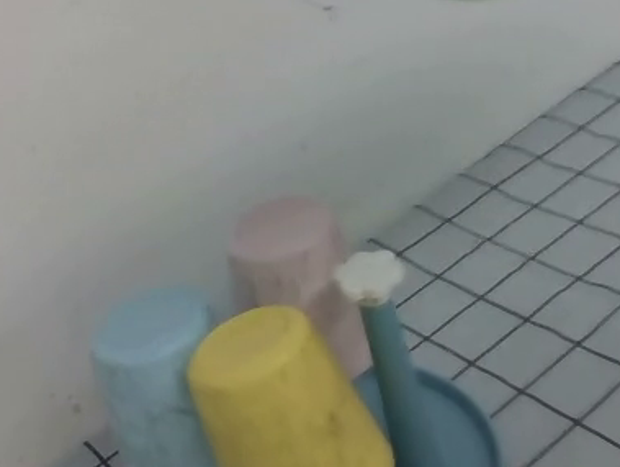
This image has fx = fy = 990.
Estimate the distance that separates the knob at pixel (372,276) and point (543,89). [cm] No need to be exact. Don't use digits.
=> Forty-five centimetres.
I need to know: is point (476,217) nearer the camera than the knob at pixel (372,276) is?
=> No.
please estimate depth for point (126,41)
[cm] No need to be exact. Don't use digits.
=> Sixty-one centimetres.
